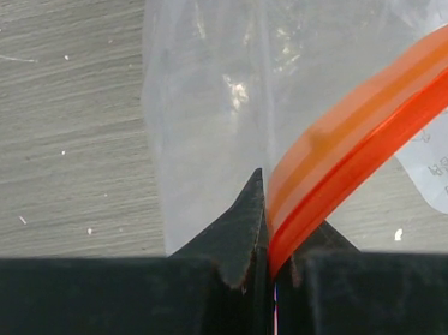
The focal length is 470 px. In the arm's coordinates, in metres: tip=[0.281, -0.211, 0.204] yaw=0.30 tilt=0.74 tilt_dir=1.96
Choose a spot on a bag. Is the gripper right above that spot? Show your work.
Bag: at (402, 24)
Spot straight below the gripper: (296, 110)
Error right in the picture ≈ 0.072 m
Error up in the picture ≈ 0.060 m
Picture right, in the arm's axes = (cos(yaw), sin(yaw)) = (cos(0.30), sin(0.30)) = (0.955, 0.296)
Picture up, in the arm's axes = (-sin(yaw), cos(yaw)) = (-0.296, 0.955)
Move = error right × picture right + error up × picture up = 0.072 × (0.955, 0.296) + 0.060 × (-0.296, 0.955) = (0.051, 0.079) m
Target = tip + move = (0.281, -0.211) + (0.051, 0.079) = (0.332, -0.132) m
Distance to move = √(0.051² + 0.079²) = 0.094 m
Lined up (within 0.02 m)? 0.094 ≥ 0.02, so no
